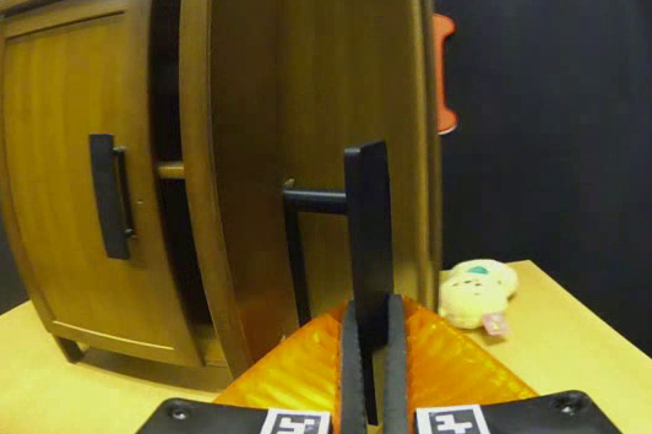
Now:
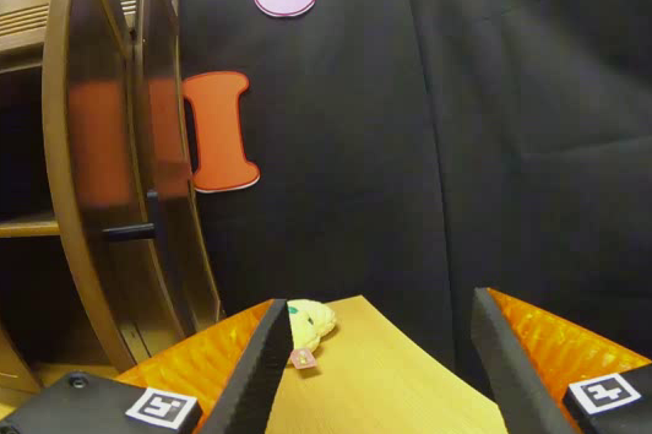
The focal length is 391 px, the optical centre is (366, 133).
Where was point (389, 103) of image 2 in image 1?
[589, 67]
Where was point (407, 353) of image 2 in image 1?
[590, 323]
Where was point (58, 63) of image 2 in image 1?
moved
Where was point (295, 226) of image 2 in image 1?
[484, 182]
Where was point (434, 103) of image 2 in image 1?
[630, 72]
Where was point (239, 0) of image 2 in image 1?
out of view
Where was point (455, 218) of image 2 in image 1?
[636, 192]
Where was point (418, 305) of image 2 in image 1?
[579, 277]
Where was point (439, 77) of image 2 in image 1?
[638, 47]
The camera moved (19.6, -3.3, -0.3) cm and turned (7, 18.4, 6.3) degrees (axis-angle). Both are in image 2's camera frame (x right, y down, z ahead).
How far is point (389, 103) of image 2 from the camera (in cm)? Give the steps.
Match in image 1: (589, 67)
Lens distortion: too large to triangulate
Depth ≈ 109.8 cm
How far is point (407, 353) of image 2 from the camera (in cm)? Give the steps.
Match in image 1: (590, 323)
Lens distortion: too large to triangulate
Depth ≈ 63.5 cm
